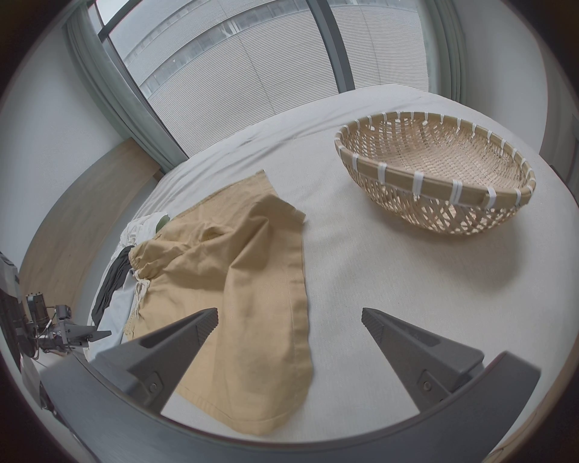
**hey which is further back, pixel (424, 291) or pixel (314, 88)**
pixel (314, 88)

**Work out how far pixel (227, 119) is from the camera's viewpoint. (in inches)**
38.3

**Find the distance between pixel (187, 257) and pixel (388, 298). (in inches)**
10.8

**distance camera pixel (187, 257)
(in inches)**
8.8

**I'm trying to figure out if pixel (269, 294) or pixel (232, 92) is closer to the camera. Which?**
pixel (269, 294)

**If I'm looking through this camera, how far away is pixel (388, 298), in inches?**
4.9

